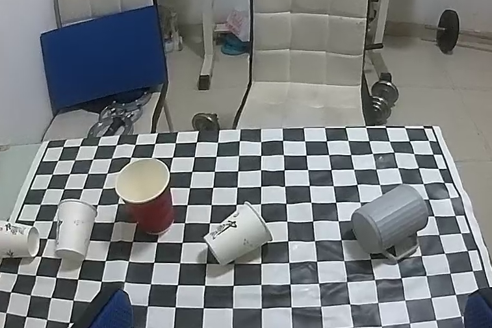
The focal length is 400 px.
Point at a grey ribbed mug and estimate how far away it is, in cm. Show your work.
Position in the image: (390, 219)
Edge pixels: (359, 244), (428, 208)
Size in the image = √((428 − 359)² + (244 − 208)²) = 78 px
Real size ≈ 12.3 cm
Distance = focal length × real size ÷ size in the image = 400 × 12.3 ÷ 78 = 63.1 cm
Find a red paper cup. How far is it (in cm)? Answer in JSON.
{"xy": [148, 195], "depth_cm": 56.7}
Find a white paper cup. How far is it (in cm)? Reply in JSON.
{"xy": [75, 229], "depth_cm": 57.2}
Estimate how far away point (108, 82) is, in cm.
130.0
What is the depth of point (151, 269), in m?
0.595
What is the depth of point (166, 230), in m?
0.644
